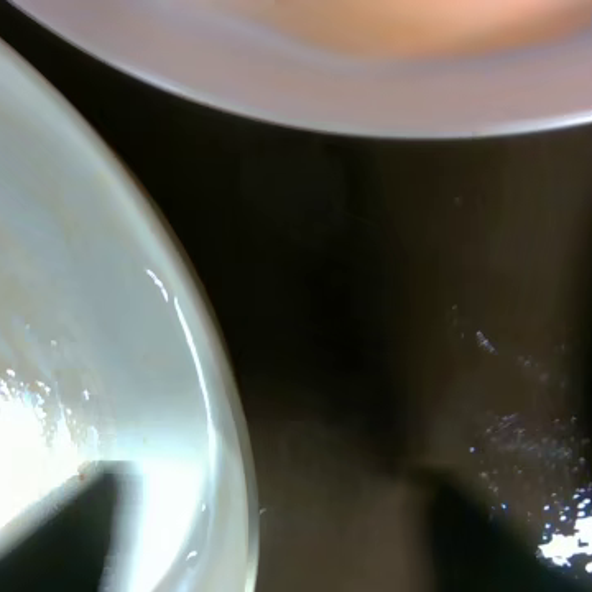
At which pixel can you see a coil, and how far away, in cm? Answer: I'd need a view that shows the coil, and this one doesn't.
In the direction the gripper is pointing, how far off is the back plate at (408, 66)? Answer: around 1.8 centimetres
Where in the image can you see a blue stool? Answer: This photo doesn't show any blue stool.
